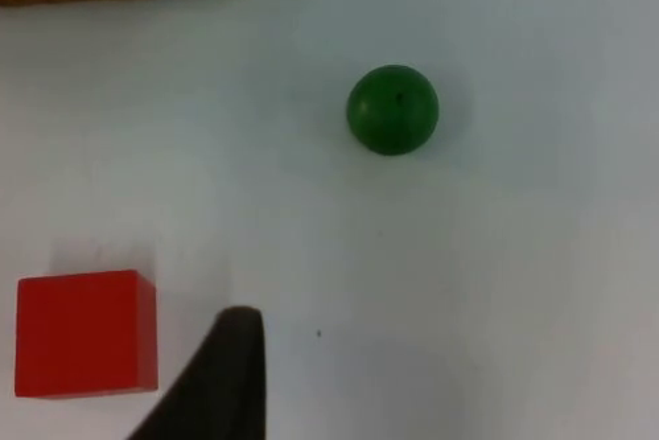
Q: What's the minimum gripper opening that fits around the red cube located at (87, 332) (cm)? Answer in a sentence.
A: The estimated width of the red cube located at (87, 332) is 6.0 cm.
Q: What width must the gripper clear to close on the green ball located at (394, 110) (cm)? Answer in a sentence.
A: Width-wise, the green ball located at (394, 110) comes in at 4.4 cm.
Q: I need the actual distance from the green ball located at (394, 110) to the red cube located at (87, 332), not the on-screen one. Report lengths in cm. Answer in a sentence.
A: A string stretched from the green ball located at (394, 110) to the red cube located at (87, 332) would measure 16.7 cm.
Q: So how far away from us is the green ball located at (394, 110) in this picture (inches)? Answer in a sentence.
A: Seen from the camera, the green ball located at (394, 110) lies at a depth of 14.9 in.
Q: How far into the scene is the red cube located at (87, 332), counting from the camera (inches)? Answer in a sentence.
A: Looking through the camera, the red cube located at (87, 332) is about 13.0 in away.
